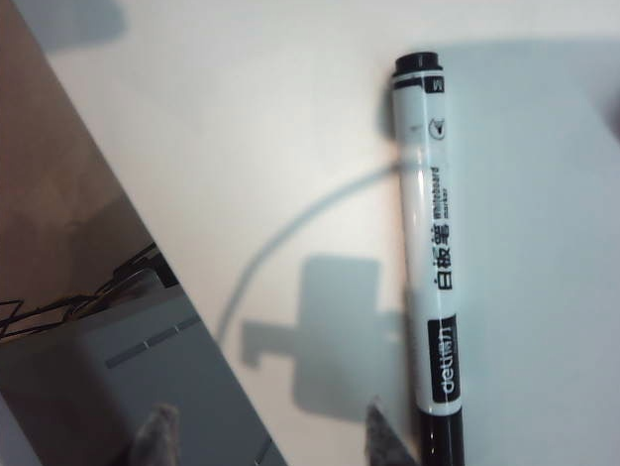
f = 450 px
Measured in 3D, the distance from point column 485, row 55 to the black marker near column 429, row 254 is 2.5 inches.
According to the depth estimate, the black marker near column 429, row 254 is 5.5 inches from the camera.
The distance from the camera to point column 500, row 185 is 5.6 inches.
